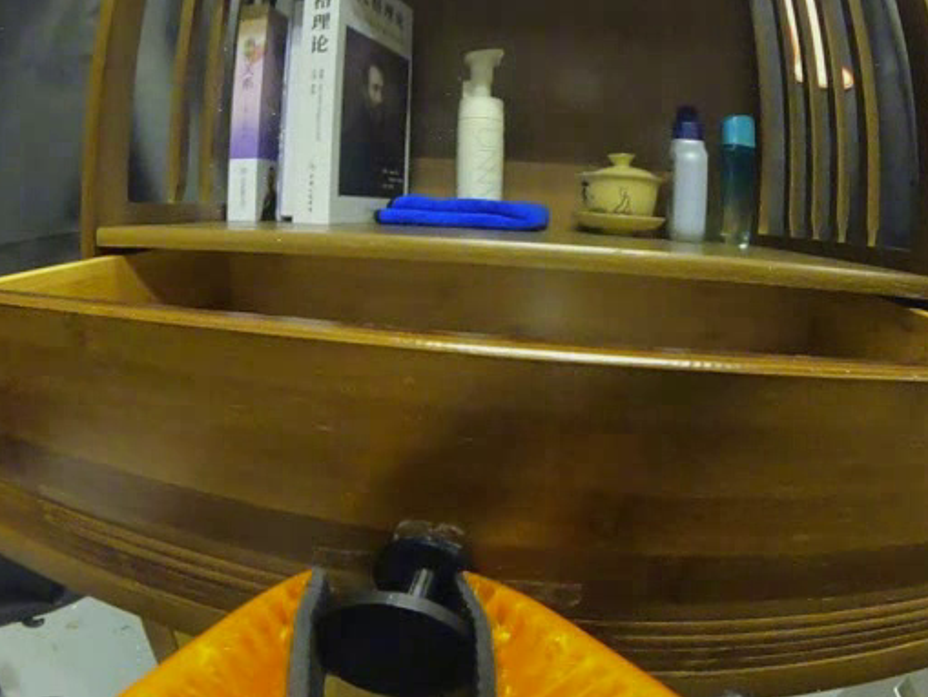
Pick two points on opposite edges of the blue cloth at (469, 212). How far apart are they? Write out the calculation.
Real size ≈ 14.5 cm
Edge pixels: (382, 208), (547, 217)
Apparent size = √((547 - 382)² + (217 - 208)²) = 165 px
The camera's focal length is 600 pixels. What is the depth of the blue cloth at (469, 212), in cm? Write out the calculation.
Distance = focal length × real size / apparent size = 600 × 14.5 / 165 = 52.7 cm
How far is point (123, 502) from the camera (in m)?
0.18
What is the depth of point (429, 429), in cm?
14.4
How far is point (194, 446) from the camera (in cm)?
16.5
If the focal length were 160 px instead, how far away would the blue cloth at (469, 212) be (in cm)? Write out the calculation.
Distance = focal length × real size / apparent size = 160 × 14.5 / 165 = 14.1 cm
